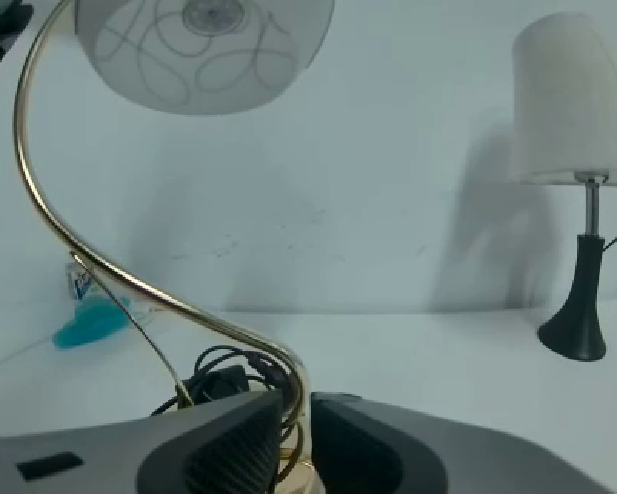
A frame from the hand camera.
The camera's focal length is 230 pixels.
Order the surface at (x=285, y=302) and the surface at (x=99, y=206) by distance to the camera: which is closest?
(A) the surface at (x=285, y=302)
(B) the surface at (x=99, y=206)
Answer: (A) the surface at (x=285, y=302)
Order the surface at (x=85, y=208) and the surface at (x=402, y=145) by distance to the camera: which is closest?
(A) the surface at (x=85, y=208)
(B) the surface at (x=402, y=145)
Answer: (B) the surface at (x=402, y=145)
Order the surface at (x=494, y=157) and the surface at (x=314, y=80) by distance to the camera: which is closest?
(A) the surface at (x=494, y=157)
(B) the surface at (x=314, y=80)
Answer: (A) the surface at (x=494, y=157)
